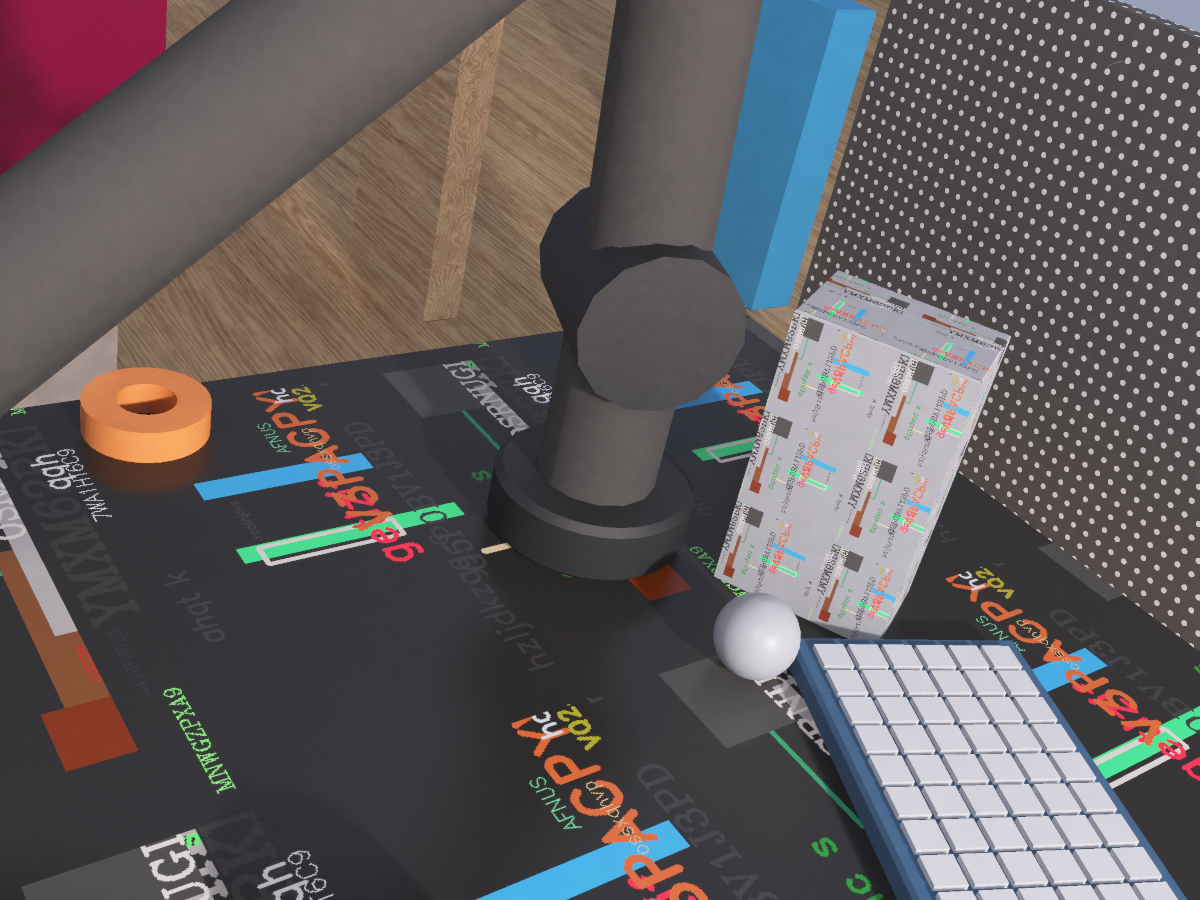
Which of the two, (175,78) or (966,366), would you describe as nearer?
(175,78)

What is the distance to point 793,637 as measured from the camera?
0.653 metres

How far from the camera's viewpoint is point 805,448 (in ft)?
2.230

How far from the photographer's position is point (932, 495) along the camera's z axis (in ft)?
2.160

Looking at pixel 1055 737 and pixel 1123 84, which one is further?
pixel 1123 84

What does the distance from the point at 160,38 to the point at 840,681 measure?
215.6 centimetres

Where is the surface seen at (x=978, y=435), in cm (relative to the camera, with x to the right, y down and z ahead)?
(27.2, -1.0, 97.5)

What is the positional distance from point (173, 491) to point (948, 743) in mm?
409

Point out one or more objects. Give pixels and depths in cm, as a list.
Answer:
- box (857, 453): 66.8 cm

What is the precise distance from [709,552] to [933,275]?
0.343 metres

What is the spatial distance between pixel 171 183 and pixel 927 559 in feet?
1.623

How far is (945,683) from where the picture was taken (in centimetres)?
67.2

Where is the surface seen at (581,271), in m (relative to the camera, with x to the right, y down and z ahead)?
(-0.009, -0.085, 0.645)

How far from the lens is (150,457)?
2.371 ft

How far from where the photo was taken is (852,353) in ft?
2.124

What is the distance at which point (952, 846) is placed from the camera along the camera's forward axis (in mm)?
582

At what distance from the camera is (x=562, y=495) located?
71.3cm

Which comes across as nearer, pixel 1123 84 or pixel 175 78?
pixel 175 78
